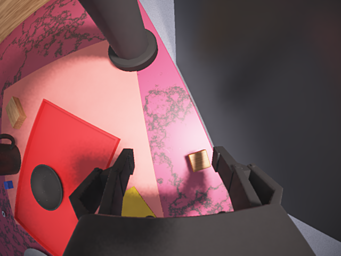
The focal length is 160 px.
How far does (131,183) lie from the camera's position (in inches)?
9.69

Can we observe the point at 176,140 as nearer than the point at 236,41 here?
Yes

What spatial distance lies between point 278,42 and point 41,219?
600mm

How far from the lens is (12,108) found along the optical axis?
253mm

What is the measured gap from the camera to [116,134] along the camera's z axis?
0.257 meters

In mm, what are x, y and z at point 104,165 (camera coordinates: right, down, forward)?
(-102, 59, 239)

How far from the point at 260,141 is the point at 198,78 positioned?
0.521 meters

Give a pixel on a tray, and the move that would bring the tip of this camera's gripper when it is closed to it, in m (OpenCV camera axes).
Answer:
(72, 163), offset (-0.177, 0.034, 0.083)

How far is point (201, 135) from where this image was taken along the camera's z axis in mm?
254

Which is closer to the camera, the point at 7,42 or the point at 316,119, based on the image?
the point at 316,119

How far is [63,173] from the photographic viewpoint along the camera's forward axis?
249 mm

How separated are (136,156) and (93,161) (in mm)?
77

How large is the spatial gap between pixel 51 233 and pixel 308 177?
576 millimetres

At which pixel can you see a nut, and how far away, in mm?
(4, 213), 236 mm

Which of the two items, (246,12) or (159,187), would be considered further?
(246,12)

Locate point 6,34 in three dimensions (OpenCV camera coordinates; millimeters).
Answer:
(-611, -354, 318)

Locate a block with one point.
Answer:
(199, 160)

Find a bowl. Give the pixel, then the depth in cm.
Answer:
(46, 187), 24.2 cm

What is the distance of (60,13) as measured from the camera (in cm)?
31.2

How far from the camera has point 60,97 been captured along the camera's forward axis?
271mm

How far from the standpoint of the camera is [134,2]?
0.486ft
